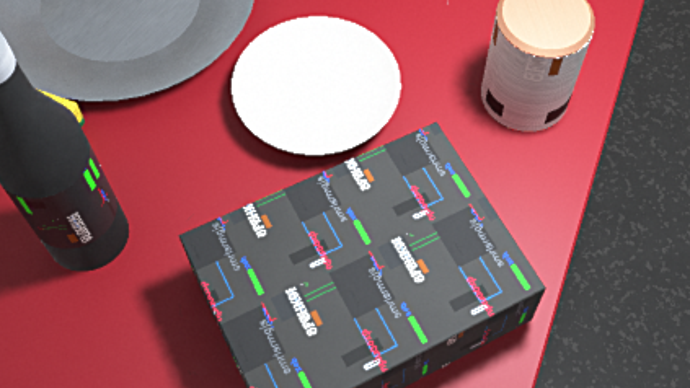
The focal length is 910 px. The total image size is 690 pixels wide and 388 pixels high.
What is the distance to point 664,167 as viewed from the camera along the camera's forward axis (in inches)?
65.73

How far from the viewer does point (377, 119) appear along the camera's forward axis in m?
0.728

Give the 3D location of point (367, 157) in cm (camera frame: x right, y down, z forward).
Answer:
(1.7, -2.7, 65.8)

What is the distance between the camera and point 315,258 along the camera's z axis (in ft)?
2.039

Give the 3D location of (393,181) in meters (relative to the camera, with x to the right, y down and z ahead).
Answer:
(0.035, -0.009, 0.648)

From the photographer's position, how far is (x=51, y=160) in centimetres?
56.5

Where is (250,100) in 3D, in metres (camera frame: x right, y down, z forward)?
(-0.076, -0.076, 0.743)

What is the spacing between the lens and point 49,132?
1.827 ft

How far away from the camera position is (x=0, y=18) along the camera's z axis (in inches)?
30.94

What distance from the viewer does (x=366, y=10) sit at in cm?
80.3

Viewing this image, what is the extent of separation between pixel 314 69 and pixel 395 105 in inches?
3.42

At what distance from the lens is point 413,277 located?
2.011 feet

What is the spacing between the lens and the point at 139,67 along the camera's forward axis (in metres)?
0.766
